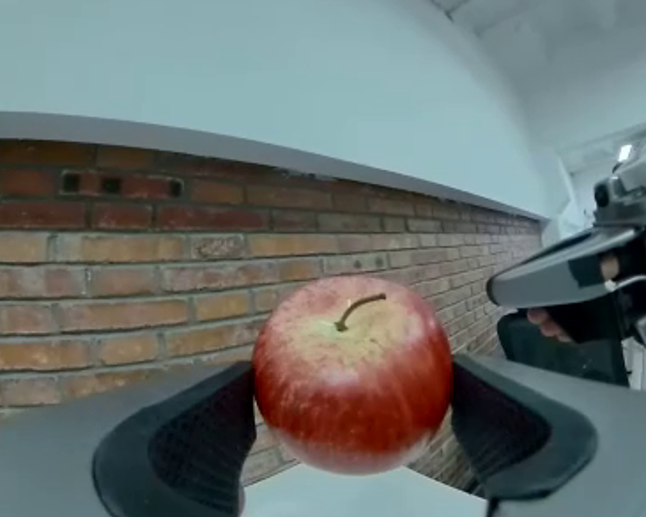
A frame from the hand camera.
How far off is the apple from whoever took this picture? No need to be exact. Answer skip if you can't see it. around 7 centimeters
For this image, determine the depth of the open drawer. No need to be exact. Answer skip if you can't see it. skip
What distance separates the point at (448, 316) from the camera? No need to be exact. around 94 centimeters
